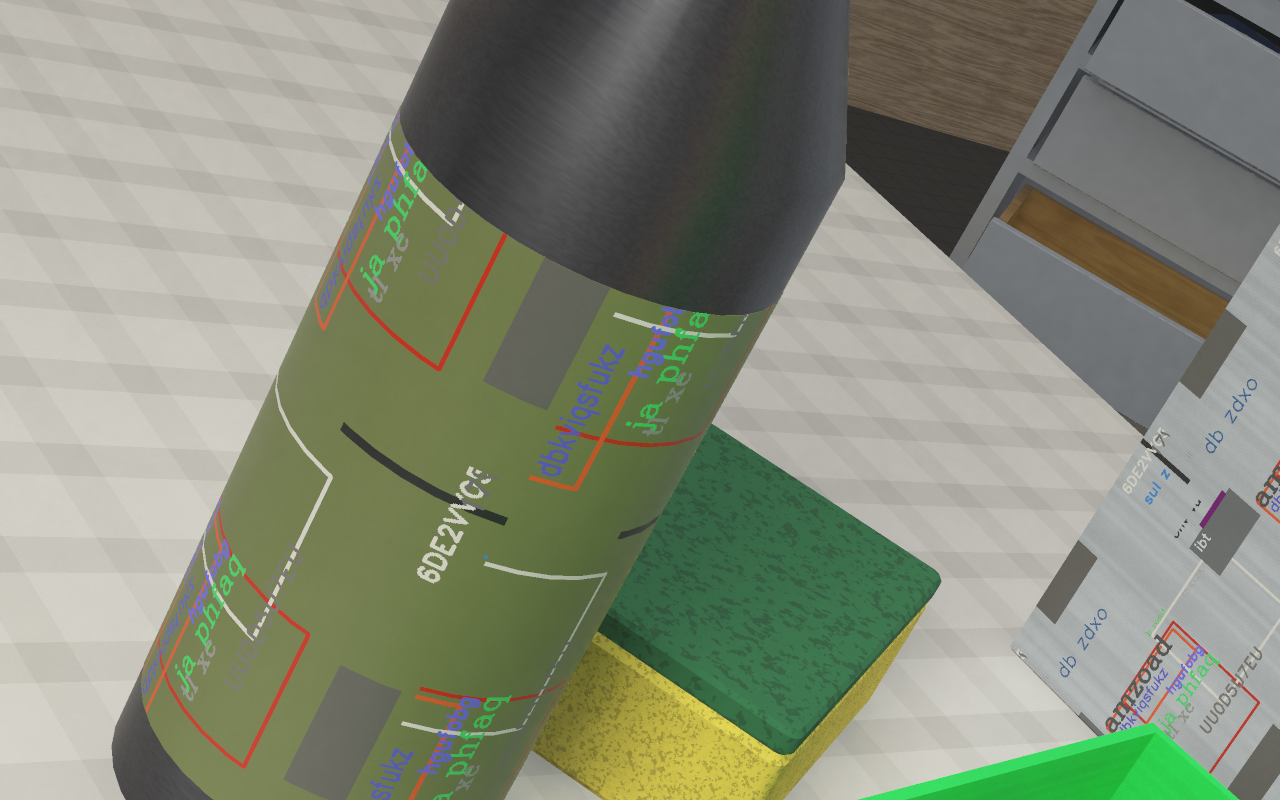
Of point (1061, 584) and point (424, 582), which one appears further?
point (1061, 584)

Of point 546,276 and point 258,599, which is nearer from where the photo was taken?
point 546,276

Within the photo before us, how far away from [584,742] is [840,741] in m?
0.088

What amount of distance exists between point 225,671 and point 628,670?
0.100 metres

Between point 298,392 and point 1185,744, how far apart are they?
11.27 inches

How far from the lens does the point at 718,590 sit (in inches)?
20.48

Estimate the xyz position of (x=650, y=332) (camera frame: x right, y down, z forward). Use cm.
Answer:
(0.2, -1.0, 38.5)

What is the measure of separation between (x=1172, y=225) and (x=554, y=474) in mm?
1908

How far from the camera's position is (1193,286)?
2298 millimetres

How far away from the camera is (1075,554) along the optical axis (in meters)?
0.634

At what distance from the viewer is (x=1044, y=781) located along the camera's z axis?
0.449 meters

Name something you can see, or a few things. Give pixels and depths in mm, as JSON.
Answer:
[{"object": "sponge", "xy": [735, 639], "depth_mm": 506}]

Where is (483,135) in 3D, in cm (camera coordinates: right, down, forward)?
(-2.3, -3.9, 37.8)

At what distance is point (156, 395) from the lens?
22.13 inches

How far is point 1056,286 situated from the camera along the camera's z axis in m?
2.125

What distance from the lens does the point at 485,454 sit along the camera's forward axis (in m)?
0.392

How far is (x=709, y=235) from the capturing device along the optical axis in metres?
0.379

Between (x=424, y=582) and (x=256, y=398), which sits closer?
(x=424, y=582)
